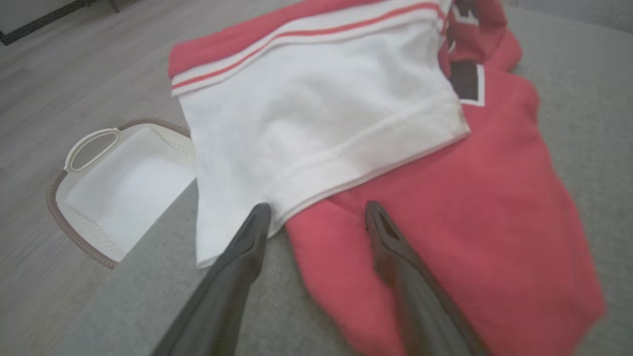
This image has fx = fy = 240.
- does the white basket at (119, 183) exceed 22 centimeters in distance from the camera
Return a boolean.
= True
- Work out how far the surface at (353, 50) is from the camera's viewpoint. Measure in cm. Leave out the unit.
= 9.5
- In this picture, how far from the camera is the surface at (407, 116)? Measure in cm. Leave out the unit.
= 8.5
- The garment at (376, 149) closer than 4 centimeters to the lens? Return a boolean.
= False
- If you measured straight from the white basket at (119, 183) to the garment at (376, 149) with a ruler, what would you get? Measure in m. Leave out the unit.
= 0.571
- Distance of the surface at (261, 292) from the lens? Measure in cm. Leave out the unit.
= 9.2
